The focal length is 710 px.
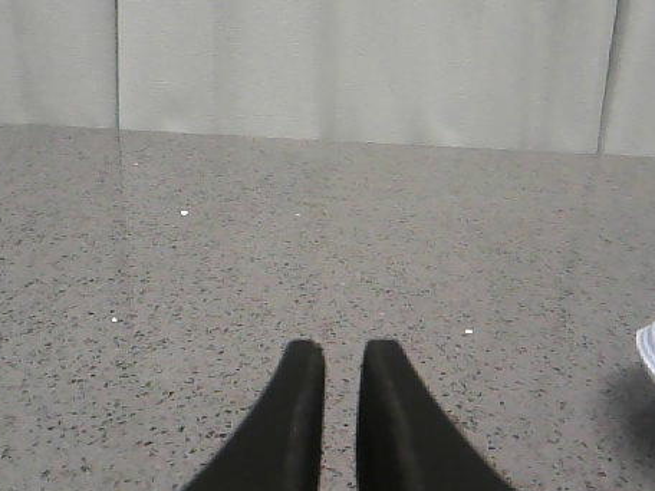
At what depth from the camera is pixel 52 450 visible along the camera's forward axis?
0.830 feet

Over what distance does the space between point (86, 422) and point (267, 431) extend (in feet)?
0.664

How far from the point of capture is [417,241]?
0.430 metres

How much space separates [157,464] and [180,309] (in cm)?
10.5

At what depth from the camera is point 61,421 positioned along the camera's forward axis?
26.6 centimetres

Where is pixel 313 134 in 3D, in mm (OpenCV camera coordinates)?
(-12, -98, 617)

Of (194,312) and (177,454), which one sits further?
(194,312)

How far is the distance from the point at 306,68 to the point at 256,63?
0.042 m

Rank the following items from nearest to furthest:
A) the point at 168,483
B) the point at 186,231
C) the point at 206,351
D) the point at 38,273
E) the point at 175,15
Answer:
the point at 168,483
the point at 206,351
the point at 38,273
the point at 186,231
the point at 175,15

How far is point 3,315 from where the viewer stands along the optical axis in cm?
33.1

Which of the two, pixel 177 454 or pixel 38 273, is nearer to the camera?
pixel 177 454

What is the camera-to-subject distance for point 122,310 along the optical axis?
1.114 ft

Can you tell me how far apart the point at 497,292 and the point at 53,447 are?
0.226m

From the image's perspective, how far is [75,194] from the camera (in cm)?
46.8

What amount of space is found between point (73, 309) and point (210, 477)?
28.3 cm

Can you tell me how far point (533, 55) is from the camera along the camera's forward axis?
600mm

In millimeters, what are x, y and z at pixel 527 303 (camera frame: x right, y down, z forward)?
(103, 30, 367)

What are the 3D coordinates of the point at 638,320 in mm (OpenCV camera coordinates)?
(156, 37, 357)

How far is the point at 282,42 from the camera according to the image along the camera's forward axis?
58.1cm

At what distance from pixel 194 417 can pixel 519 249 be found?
236 mm

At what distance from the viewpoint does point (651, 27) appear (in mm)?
584

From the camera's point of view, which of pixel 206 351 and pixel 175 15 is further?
pixel 175 15

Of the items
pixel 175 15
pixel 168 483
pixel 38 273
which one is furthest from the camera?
pixel 175 15
